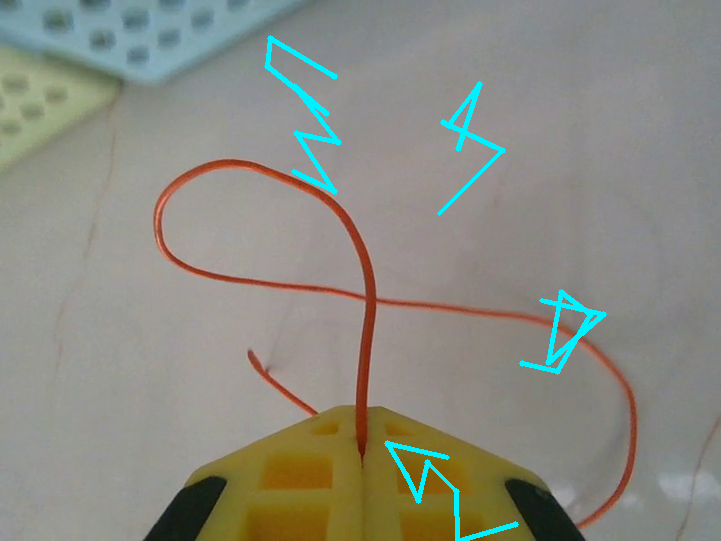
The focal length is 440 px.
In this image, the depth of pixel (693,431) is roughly 136 mm.
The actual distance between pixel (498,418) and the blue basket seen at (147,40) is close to 176 mm.
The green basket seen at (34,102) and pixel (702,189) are 236 mm apart.
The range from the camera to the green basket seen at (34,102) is 172 mm.
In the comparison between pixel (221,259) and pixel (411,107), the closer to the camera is pixel (411,107).
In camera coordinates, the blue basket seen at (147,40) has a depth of 147 mm.
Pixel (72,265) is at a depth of 210 mm.
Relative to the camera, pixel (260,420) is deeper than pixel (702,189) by 55 mm.
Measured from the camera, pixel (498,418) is 154 mm away.
